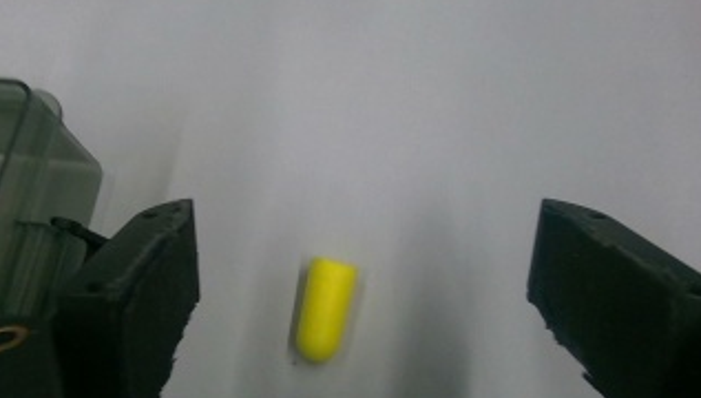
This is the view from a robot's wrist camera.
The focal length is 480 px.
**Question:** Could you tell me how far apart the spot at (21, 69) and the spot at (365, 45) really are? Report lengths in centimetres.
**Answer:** Looks like 11.2 cm.

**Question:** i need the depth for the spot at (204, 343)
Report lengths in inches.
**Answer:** The camera is 4.8 in from the spot at (204, 343).

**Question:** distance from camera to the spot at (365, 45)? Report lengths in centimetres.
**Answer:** About 15.7 cm.

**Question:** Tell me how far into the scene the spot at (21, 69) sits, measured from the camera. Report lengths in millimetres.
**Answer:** Depth: 146 mm.

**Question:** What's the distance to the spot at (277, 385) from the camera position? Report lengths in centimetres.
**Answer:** 11.9 cm or so.

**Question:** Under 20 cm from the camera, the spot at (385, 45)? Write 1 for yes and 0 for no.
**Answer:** 1

